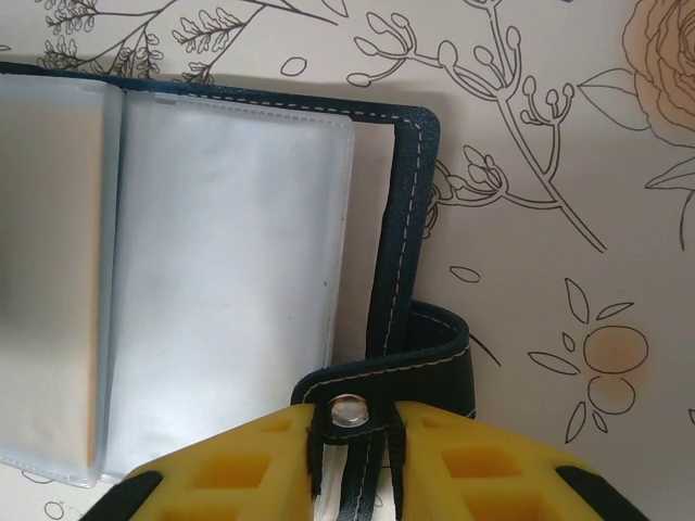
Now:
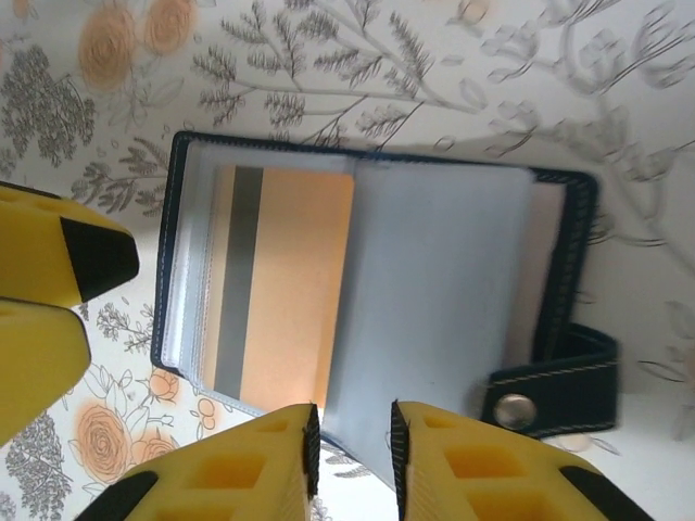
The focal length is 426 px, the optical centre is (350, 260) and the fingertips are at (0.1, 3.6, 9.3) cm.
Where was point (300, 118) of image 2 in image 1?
[91, 20]
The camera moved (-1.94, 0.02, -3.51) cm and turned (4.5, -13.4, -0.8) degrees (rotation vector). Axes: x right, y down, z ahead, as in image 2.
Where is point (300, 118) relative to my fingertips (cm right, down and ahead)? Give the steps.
In image 1: (91, 20)
Lens distortion: small
With the camera's turn undone = (91, 20) rotated by (-4.5, 13.4, 0.8) degrees = (222, 81)
Shift in x = 222 - 300 = -78 px
Pixels from centre = 222 - 350 = -128 px
Depth = (focal length * move right - pixels from centre * move ahead) / shift = (426 * (-1.94) - (-128) * (-3.51)) / (-78) = (-826.44 - 449.28) / (-78) = -1275.72 / (-78) = 16.4 cm
Right of the camera = (x - centre x) * depth / focal length = (300 - 350) * 16.4 / 426 = -1.9 cm
Down from the camera = (y - centre y) * depth / focal length = (118 - 260) * 16.4 / 426 = -5.5 cm
From the fingertips = (right, down, depth) - fingertips = (-1.9, -5.5, 16.4) - (0.1, 3.6, 9.3) = (-2.0, -9.1, 7.1) cm
Would closing now pinch that exact spot? no
